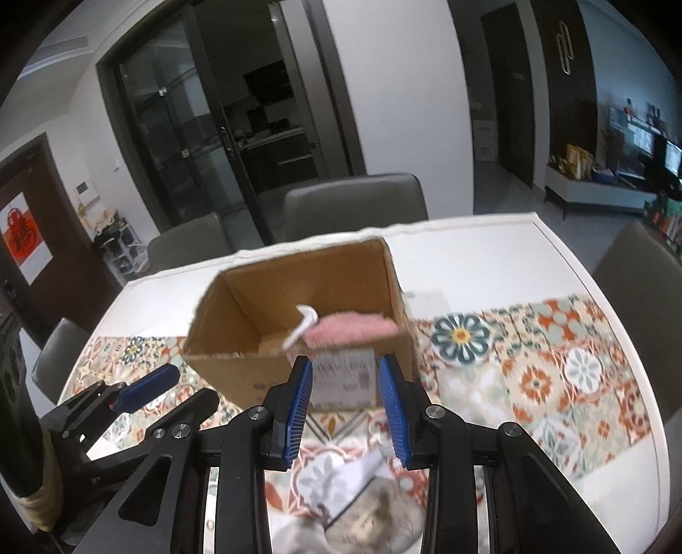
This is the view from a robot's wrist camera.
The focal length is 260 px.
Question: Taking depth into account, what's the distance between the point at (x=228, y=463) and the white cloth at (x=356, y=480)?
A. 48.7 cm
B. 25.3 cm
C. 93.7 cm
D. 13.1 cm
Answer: B. 25.3 cm

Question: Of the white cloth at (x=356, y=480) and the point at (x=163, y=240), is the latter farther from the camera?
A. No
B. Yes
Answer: B. Yes

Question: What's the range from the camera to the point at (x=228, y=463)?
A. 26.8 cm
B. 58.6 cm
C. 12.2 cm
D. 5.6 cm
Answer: D. 5.6 cm

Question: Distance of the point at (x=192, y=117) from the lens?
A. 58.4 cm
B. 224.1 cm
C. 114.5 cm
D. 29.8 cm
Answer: C. 114.5 cm

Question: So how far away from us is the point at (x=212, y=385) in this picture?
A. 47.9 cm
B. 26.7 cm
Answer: B. 26.7 cm

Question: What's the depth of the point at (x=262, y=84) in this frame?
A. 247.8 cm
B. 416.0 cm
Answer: A. 247.8 cm

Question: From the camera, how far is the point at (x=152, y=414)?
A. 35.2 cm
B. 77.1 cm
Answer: A. 35.2 cm

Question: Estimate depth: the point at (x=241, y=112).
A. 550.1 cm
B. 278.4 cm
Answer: B. 278.4 cm

